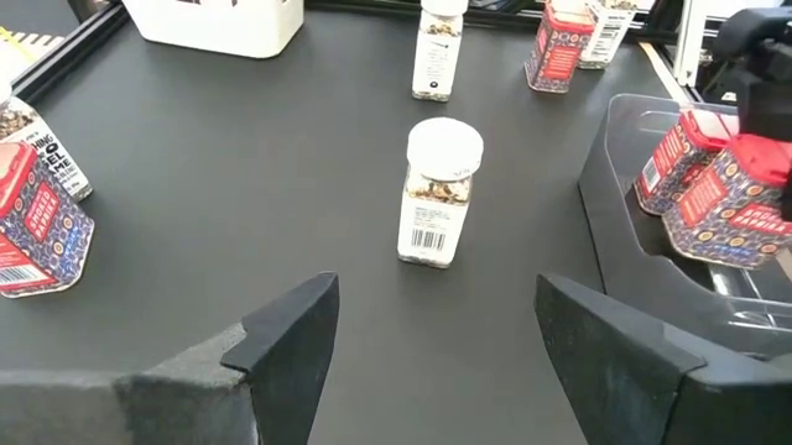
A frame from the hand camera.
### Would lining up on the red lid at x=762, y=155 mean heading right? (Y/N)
Y

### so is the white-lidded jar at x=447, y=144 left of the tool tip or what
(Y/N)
N

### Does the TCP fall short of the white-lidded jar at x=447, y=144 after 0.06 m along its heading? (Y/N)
Y

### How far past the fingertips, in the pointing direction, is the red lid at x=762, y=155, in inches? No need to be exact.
6 in

